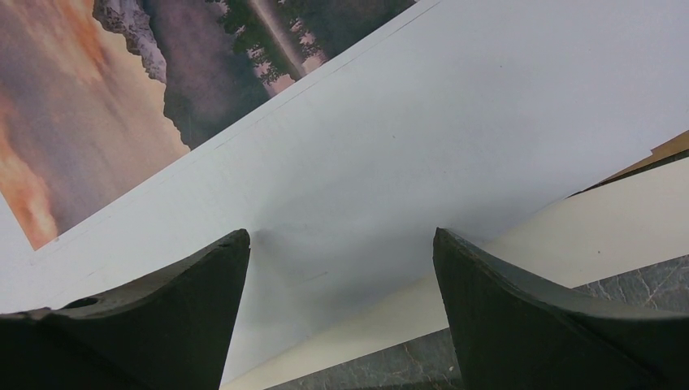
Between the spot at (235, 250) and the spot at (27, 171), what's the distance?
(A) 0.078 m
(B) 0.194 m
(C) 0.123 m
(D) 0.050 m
C

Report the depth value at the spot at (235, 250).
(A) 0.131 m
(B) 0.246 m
A

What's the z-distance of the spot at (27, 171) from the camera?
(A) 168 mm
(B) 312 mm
A

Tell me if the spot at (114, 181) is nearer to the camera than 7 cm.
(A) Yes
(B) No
B

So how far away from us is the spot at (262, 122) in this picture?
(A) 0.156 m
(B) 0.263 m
A

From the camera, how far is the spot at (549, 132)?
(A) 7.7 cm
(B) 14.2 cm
B

